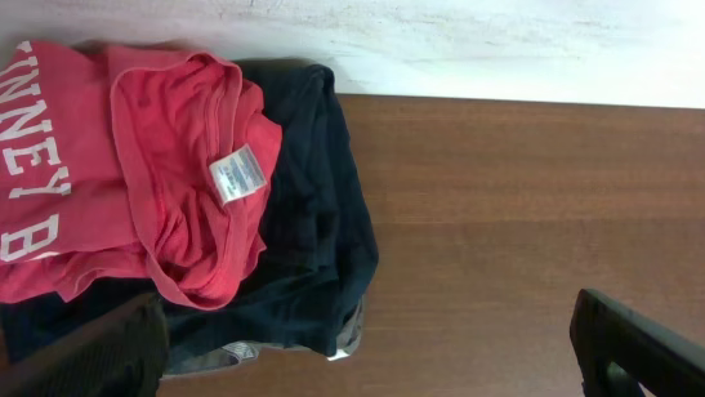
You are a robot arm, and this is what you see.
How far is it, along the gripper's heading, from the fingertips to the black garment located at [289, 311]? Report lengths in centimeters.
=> Around 16.5 cm.
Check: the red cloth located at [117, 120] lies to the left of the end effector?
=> Yes.
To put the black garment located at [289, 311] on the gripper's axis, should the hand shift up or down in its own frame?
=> Down.
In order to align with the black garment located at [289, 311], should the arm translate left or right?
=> Left.
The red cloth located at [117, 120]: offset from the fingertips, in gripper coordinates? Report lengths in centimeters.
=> 18.3 cm to the left, 3.0 cm down, 21.1 cm forward.
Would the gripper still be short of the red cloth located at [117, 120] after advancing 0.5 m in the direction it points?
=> No.
